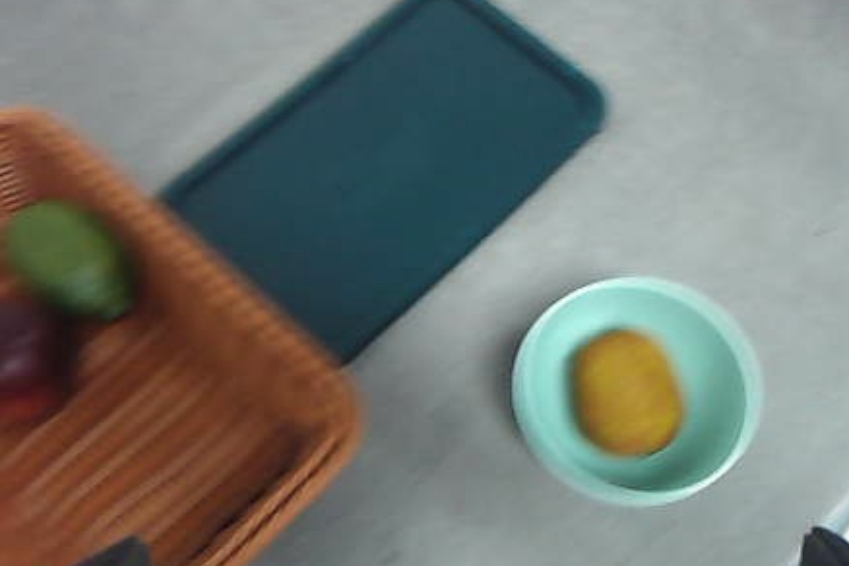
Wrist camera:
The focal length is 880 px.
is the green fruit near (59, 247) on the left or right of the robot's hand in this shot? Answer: Left.
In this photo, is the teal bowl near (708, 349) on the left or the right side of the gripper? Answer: Right.
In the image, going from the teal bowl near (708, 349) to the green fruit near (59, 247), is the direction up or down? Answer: Up.
